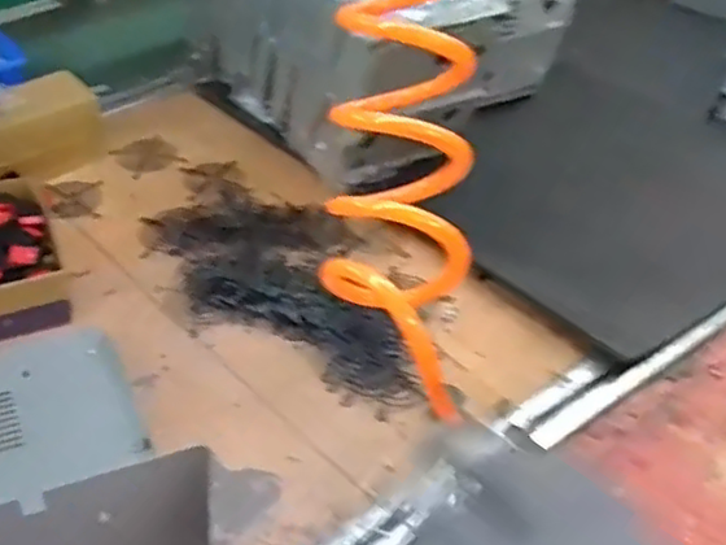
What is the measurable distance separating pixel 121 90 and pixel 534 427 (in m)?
0.682

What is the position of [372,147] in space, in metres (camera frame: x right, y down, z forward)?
(0.003, -0.126, 0.849)

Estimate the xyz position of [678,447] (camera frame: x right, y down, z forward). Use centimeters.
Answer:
(22.9, 13.4, 66.4)

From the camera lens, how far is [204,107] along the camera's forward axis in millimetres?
997

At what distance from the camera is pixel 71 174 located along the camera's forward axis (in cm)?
86.1

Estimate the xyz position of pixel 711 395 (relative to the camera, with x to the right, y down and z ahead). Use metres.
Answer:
(0.266, 0.100, 0.707)

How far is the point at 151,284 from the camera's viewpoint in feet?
2.405

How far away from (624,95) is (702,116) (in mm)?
86

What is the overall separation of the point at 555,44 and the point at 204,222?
0.461 metres

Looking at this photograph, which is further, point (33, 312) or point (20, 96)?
point (20, 96)

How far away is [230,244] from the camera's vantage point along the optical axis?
78.1 centimetres

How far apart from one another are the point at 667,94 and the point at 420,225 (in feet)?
2.547

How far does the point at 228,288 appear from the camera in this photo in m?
0.739

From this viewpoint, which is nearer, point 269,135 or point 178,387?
point 178,387

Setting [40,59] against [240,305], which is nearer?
[240,305]

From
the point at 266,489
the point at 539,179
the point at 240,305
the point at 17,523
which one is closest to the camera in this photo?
the point at 17,523

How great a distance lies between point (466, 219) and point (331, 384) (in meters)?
0.259

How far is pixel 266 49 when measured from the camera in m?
0.941

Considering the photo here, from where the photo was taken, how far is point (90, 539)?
1.276 feet

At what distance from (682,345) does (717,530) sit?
176mm

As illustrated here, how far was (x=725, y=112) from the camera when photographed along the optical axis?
100.9 centimetres

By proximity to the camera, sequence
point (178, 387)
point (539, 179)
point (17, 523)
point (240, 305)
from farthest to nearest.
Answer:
1. point (539, 179)
2. point (240, 305)
3. point (178, 387)
4. point (17, 523)

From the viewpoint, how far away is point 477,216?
86.1 centimetres
